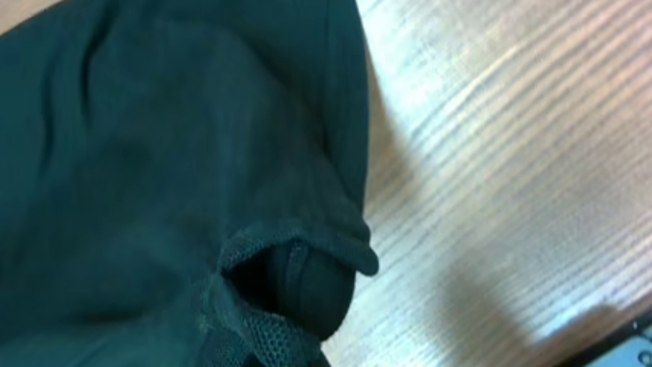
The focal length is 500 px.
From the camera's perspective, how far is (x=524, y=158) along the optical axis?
36.9cm

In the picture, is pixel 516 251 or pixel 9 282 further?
pixel 9 282

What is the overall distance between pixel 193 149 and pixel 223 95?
51 millimetres

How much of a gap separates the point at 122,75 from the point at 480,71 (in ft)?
0.939

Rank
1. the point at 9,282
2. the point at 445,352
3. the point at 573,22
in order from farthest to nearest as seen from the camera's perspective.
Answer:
the point at 9,282 → the point at 445,352 → the point at 573,22

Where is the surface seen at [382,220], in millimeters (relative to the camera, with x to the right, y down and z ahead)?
(43, 29, 389)

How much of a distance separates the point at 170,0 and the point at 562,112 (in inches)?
12.28

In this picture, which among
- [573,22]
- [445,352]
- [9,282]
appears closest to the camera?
[573,22]

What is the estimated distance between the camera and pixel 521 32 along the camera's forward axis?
364 millimetres

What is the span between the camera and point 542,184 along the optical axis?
1.208ft

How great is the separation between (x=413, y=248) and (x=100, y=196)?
267mm

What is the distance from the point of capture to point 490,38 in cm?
36.7

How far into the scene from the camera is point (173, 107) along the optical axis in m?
0.399

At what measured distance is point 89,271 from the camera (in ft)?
1.345

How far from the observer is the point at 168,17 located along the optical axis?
39.9 centimetres

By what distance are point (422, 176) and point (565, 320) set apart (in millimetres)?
146

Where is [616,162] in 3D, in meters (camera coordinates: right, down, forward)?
(0.200, -0.014, 0.360)

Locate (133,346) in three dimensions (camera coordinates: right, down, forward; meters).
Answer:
(-0.159, 0.134, 0.393)

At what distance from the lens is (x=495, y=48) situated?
1.206 ft

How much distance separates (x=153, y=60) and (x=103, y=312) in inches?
8.51

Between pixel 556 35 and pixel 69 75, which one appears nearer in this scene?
pixel 556 35

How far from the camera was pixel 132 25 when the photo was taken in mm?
405

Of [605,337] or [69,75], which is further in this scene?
[69,75]
